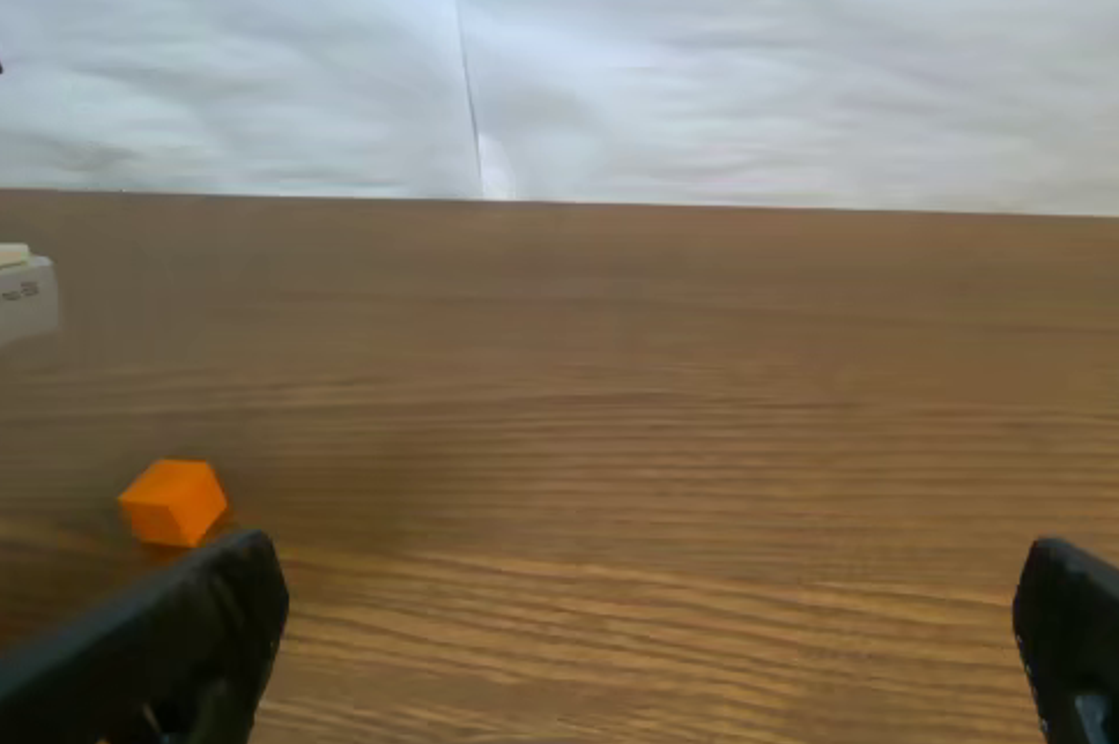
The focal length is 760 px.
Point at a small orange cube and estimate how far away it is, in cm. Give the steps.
Pixel: (172, 504)
Edges: (139, 539), (211, 467)
Apparent size = √((211 − 139)² + (539 − 467)²) = 102 px
Real size ≈ 4.4 cm
Distance = focal length × real size ÷ apparent size = 760 × 4.4 ÷ 102 = 32.8 cm
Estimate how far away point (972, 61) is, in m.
0.55
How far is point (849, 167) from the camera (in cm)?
60.8
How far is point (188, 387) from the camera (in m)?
0.44
